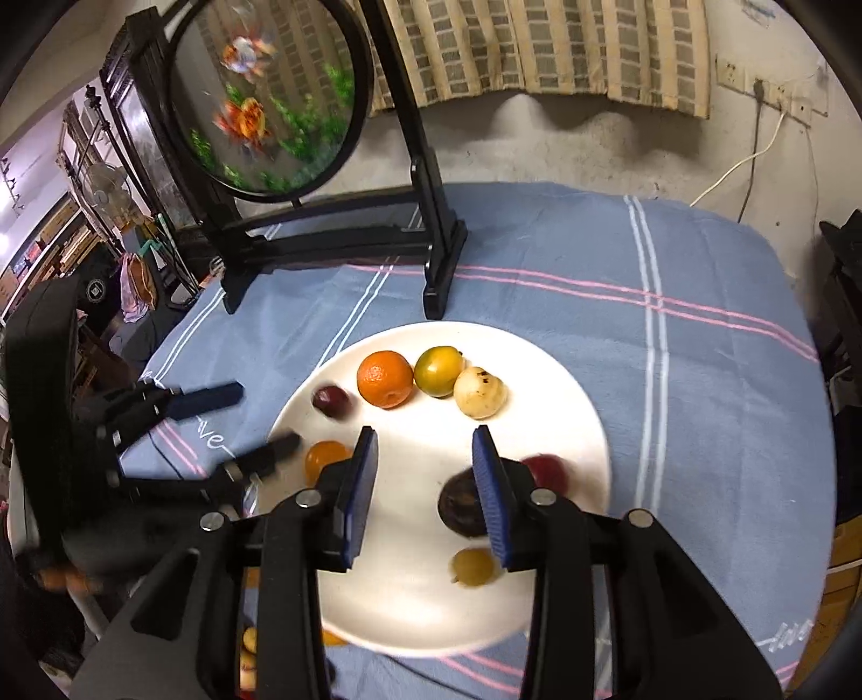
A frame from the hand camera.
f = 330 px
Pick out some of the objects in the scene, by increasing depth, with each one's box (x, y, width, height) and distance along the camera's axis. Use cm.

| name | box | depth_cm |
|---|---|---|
| olive green fruit | [450, 548, 49, 39] | 16.3 |
| dark red fruit | [520, 454, 49, 41] | 17.7 |
| white round plate | [257, 321, 353, 335] | 17.8 |
| orange fruit | [304, 440, 48, 47] | 22.5 |
| pale yellow round fruit | [453, 367, 55, 53] | 22.9 |
| orange fruit | [357, 351, 56, 58] | 25.0 |
| olive green fruit | [414, 346, 50, 52] | 25.1 |
| dark red fruit | [312, 385, 39, 34] | 26.0 |

